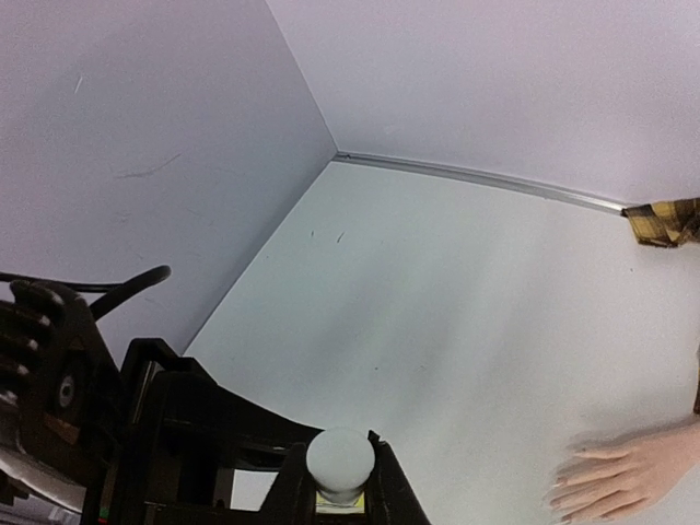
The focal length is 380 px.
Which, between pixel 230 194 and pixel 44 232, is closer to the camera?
pixel 44 232

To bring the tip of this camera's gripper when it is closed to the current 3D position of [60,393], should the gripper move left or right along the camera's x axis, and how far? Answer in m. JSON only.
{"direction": "left", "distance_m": 0.060}

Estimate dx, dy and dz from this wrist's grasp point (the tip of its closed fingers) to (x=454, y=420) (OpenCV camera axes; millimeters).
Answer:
(135, 140, 326)

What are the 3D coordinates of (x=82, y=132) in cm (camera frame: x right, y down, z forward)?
(-37.1, -18.7, 42.9)

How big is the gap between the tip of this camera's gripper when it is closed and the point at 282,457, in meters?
0.03

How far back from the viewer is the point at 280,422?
0.12 metres

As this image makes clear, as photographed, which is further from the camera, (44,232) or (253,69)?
(253,69)

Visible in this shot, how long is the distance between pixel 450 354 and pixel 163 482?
0.43 metres

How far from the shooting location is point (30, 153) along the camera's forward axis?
0.38m

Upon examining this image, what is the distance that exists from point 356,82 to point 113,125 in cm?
44.0

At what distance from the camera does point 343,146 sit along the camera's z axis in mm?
849

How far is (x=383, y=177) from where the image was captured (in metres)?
0.73

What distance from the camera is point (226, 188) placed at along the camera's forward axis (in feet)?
2.17

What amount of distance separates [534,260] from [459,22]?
367 millimetres

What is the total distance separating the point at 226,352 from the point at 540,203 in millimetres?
583

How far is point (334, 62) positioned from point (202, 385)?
26.63 inches

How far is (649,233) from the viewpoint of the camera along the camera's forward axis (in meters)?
0.44

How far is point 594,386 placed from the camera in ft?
1.22

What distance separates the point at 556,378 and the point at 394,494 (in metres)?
0.43

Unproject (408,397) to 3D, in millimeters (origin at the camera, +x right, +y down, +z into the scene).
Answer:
(86, 173, 461)

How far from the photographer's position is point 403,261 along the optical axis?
594 millimetres

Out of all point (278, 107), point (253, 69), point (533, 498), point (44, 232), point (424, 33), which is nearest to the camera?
point (533, 498)

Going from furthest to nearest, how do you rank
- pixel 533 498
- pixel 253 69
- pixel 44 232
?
pixel 253 69 > pixel 44 232 > pixel 533 498

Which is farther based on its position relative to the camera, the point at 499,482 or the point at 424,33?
the point at 424,33

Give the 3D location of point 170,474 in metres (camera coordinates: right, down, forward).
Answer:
(-0.058, 0.071, 0.105)

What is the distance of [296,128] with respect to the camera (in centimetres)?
75.3

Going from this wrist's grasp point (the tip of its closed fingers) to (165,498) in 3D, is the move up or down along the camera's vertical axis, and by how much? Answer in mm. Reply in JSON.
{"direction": "down", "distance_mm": 26}
